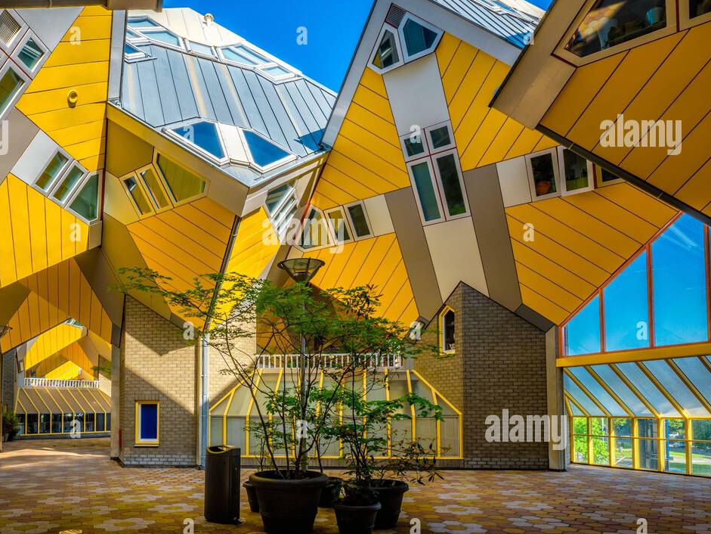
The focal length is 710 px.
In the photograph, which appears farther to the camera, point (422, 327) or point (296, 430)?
point (422, 327)

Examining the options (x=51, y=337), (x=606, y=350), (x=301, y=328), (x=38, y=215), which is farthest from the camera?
(x=51, y=337)

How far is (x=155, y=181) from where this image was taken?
15109 mm

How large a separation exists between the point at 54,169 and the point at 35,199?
725 mm

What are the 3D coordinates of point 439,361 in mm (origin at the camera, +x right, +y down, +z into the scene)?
(2095, 2370, 18200)

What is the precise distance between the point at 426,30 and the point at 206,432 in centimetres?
1057

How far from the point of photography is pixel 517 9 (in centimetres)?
1739

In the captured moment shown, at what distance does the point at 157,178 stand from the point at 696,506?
11547 millimetres

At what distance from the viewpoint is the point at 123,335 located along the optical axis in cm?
1845

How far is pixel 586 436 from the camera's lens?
19.9 metres

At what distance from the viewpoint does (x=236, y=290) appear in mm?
9919

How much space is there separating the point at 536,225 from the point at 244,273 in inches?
267

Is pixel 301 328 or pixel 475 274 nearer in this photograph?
pixel 301 328

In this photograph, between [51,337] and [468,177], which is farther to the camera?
[51,337]

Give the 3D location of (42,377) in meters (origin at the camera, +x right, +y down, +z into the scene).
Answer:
(-15.24, 5.40, 33.80)

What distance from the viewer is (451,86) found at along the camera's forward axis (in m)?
14.3

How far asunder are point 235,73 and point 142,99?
14.6ft

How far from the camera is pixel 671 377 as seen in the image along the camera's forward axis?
617 inches

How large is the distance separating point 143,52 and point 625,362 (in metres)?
13.6

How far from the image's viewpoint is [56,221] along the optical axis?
15.1 m

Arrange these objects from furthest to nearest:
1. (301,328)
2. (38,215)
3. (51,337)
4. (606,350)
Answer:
(51,337) > (606,350) > (38,215) > (301,328)

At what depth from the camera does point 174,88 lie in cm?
1641

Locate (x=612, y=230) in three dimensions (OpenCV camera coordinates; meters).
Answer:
(5.09, -0.73, 14.64)
